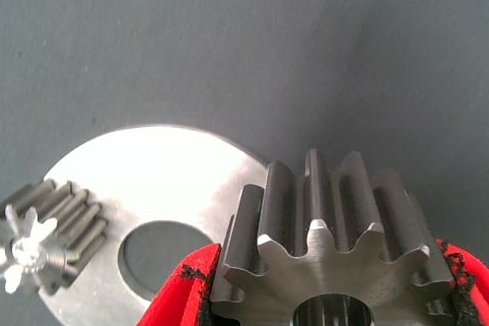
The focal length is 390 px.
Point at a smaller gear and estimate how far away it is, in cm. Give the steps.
Location: (36, 242)
Edges: (5, 200), (78, 273)
Apparent span = sqrt((78 - 5)**2 + (273 - 200)**2) = 103 px
Physical span ~ 4.0 cm
Depth = focal length * physical span / apparent span = 390 * 4.0 / 103 = 15.1 cm
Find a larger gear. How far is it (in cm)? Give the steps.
Location: (333, 278)
Edges: (217, 272), (449, 272)
Apparent span = 449 - 217 = 232 px
Physical span ~ 4.5 cm
Depth = focal length * physical span / apparent span = 390 * 4.5 / 232 = 7.6 cm
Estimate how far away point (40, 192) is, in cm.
16.2
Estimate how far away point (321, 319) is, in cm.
8.6
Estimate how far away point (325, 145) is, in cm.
17.9
